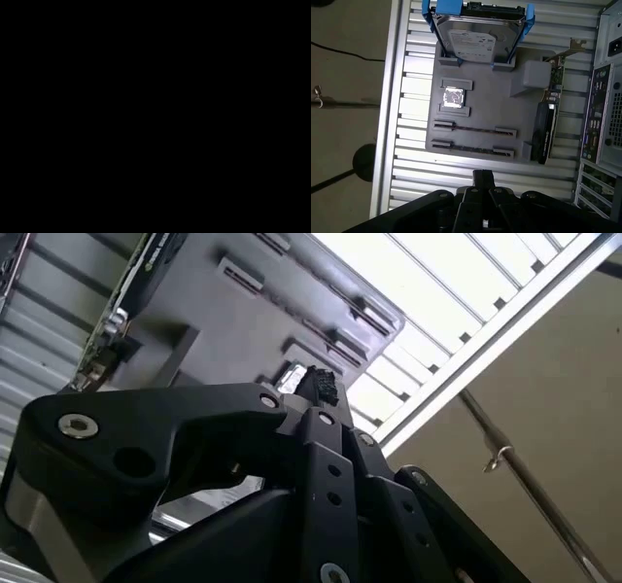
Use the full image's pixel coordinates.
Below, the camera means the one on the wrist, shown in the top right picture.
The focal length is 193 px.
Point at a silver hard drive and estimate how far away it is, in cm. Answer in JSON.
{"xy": [474, 39], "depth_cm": 24.7}
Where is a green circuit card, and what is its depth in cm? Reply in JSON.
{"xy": [543, 136], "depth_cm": 27.4}
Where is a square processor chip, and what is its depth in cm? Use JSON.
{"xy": [453, 97], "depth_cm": 33.9}
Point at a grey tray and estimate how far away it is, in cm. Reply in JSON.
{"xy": [495, 106], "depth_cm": 34.7}
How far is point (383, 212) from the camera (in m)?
0.37
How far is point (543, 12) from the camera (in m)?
0.34
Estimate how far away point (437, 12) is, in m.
0.20
